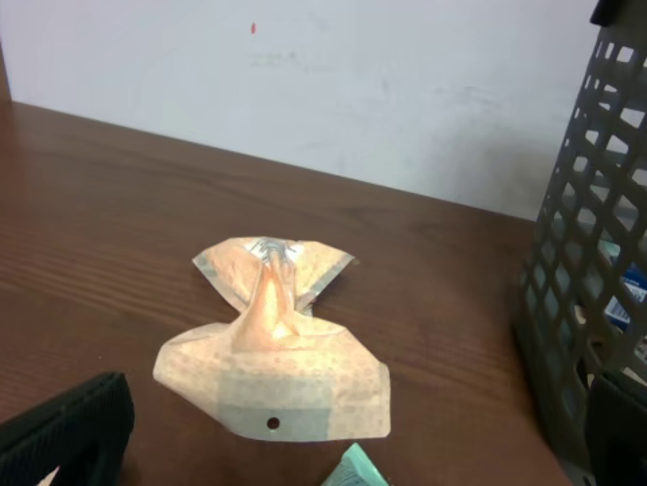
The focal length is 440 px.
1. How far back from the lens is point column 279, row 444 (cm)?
26.3
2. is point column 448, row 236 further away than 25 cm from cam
yes
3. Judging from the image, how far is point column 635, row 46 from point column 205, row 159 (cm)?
48.1
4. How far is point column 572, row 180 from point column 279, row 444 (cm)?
26.5
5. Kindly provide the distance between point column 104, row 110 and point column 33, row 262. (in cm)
34.6
